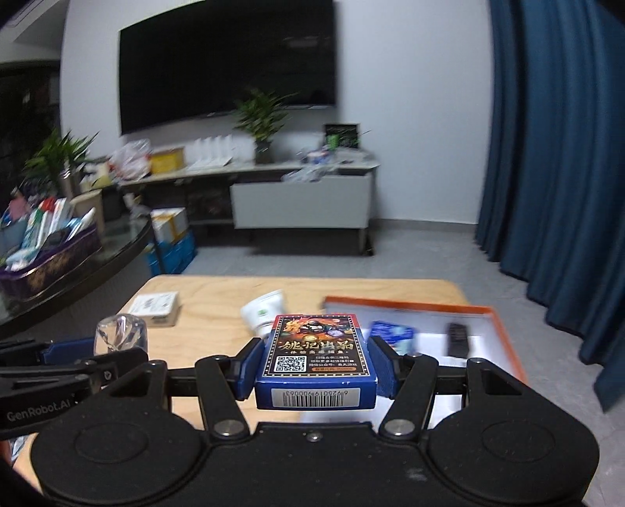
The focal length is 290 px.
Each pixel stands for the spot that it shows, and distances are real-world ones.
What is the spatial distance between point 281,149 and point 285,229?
49.3 cm

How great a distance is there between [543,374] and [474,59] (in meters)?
1.67

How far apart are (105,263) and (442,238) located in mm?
1723

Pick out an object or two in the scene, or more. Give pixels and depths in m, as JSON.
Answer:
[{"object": "blue card box", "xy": [315, 361], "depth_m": 0.122}, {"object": "orange-rimmed tray", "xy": [410, 307], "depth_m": 0.359}]

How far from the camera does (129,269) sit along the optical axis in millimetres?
646

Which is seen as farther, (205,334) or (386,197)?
(386,197)

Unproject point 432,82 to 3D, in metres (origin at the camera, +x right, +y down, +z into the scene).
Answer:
(0.673, -1.092, 1.296)

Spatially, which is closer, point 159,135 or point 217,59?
point 217,59

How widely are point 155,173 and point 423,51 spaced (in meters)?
1.72

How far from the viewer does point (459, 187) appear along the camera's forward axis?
1.60 metres

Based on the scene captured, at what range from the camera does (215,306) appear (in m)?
0.44

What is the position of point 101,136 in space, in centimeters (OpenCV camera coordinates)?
(-156.5, -101.3, 154.1)

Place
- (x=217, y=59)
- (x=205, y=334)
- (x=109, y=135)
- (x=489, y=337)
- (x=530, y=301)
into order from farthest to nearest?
(x=109, y=135), (x=217, y=59), (x=530, y=301), (x=205, y=334), (x=489, y=337)

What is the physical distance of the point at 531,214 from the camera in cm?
109.0

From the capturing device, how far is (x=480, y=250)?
154.7 cm

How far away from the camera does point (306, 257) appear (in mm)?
1464

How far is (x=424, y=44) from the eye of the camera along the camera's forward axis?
118.1 cm

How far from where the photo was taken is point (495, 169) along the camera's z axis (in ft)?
4.29
